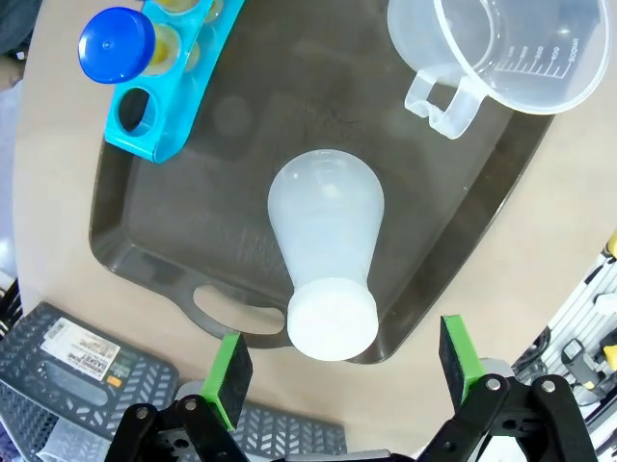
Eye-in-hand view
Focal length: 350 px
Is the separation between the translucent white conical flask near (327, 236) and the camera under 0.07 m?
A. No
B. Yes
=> A
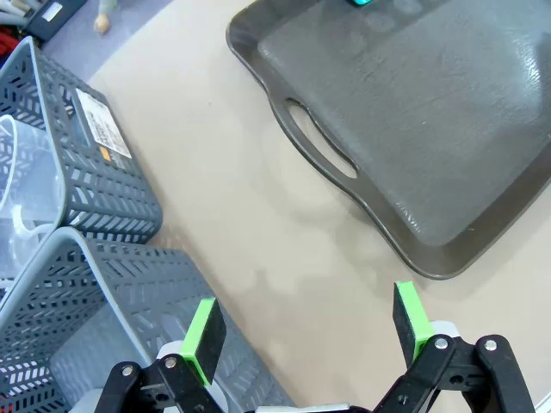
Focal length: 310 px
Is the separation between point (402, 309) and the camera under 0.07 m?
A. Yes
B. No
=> B
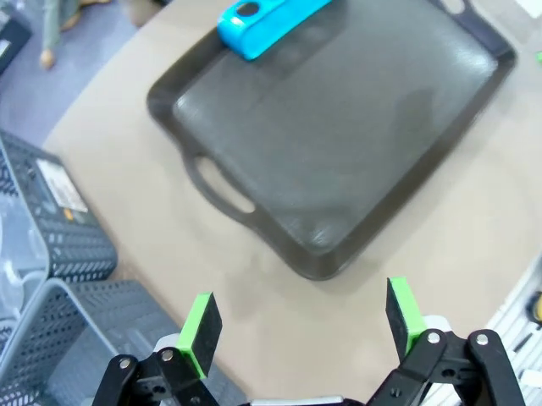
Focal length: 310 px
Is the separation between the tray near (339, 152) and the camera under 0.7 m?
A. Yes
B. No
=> A
